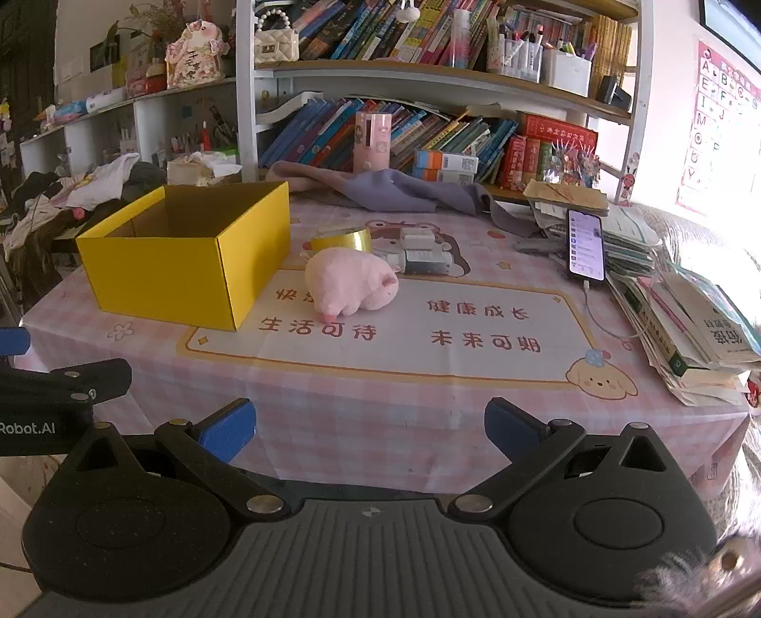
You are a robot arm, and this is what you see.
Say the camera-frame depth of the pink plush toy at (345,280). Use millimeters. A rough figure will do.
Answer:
385 millimetres.
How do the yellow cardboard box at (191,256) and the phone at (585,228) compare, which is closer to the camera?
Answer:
The yellow cardboard box.
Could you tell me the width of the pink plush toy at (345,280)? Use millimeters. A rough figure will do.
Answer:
97 millimetres.
